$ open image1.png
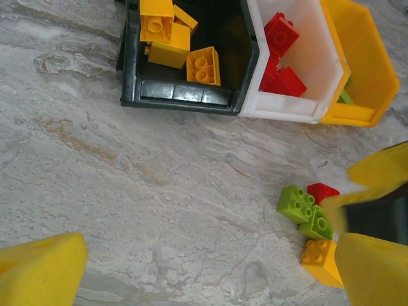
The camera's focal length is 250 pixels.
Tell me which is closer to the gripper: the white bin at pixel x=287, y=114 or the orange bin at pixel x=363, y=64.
white bin
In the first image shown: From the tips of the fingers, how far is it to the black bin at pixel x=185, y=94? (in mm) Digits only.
168
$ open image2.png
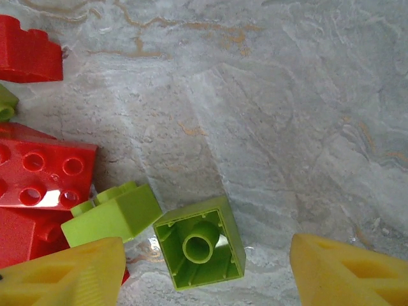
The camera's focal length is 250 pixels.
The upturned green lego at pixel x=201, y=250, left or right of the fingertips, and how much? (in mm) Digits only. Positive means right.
-3
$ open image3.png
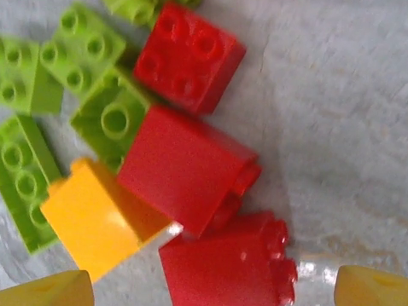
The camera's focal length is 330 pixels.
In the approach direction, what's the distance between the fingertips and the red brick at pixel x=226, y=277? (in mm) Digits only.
16
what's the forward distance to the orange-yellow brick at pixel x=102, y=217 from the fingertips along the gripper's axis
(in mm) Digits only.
35
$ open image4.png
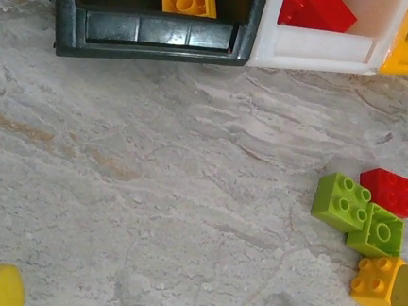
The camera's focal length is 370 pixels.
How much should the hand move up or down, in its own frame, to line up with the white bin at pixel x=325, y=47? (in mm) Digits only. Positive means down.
-22
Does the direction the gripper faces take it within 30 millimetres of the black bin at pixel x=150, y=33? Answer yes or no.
No.
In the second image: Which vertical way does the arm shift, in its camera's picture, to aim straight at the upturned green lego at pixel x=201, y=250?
down
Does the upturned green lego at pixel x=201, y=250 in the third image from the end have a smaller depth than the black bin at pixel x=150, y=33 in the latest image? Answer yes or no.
Yes.
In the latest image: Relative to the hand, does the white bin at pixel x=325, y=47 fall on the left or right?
right
